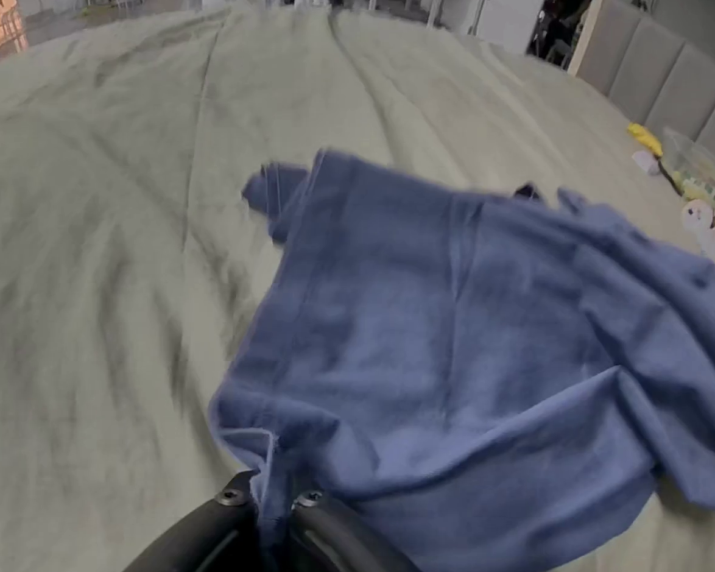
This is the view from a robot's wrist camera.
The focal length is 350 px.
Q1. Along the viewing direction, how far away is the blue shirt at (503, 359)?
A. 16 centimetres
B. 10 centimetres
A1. A. 16 centimetres

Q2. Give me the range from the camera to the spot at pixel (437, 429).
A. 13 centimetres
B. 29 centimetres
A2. A. 13 centimetres

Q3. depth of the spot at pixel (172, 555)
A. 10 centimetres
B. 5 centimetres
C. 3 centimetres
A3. B. 5 centimetres

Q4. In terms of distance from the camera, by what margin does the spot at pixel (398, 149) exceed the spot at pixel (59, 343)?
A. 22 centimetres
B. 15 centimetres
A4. B. 15 centimetres

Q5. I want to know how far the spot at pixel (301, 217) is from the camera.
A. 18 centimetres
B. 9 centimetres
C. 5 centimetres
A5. A. 18 centimetres

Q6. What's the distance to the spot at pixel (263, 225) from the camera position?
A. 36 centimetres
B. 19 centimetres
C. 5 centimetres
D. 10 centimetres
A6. B. 19 centimetres

